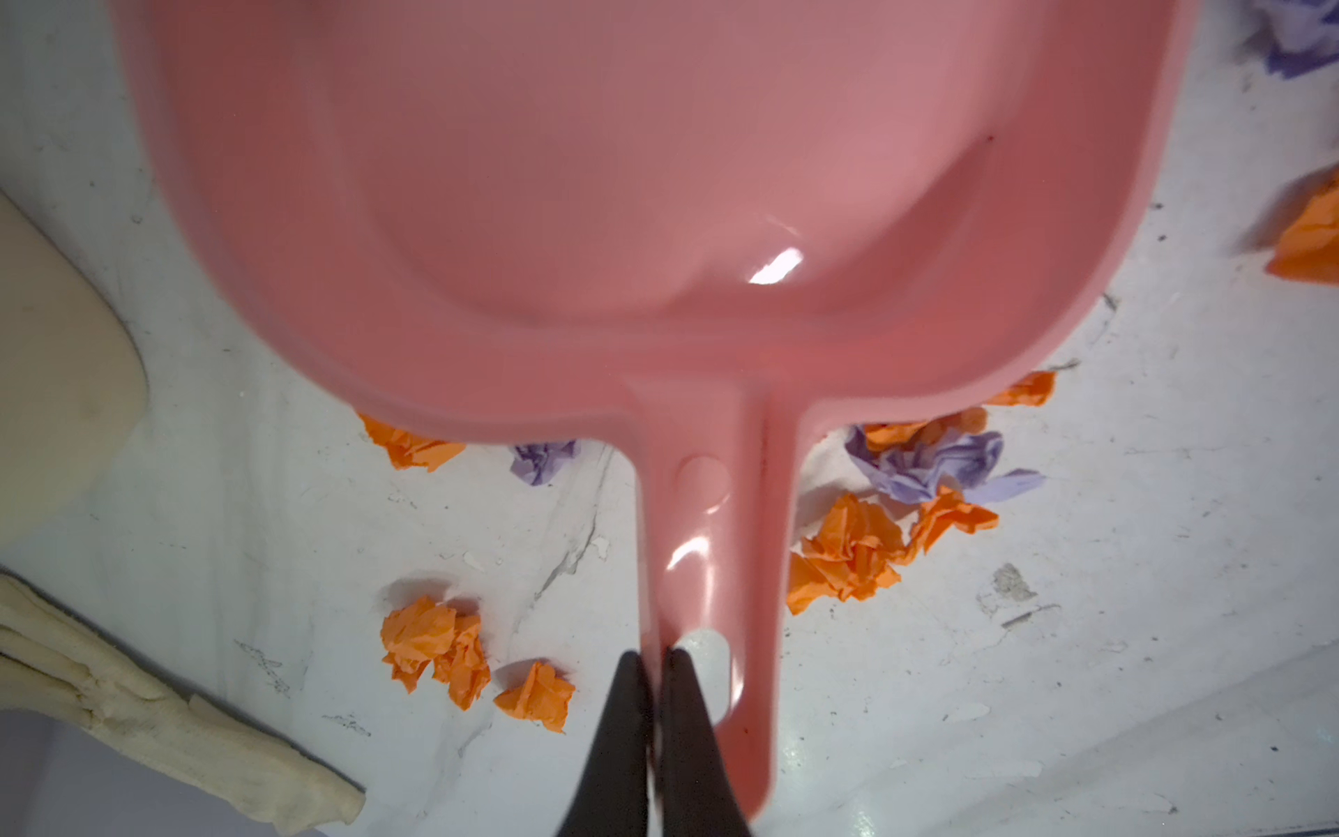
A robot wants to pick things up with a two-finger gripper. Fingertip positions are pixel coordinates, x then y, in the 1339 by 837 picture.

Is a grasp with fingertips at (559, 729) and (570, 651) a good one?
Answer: Yes

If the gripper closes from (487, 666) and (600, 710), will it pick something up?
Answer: No

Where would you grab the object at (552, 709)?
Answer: [[486, 711], [588, 654]]

